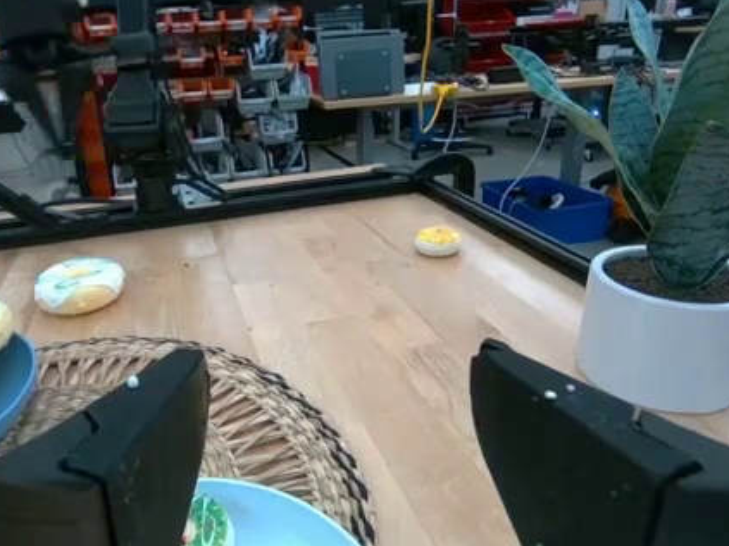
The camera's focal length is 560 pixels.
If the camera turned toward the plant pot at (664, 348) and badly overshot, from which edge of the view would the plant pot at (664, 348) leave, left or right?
left
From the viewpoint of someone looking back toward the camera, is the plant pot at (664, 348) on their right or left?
left
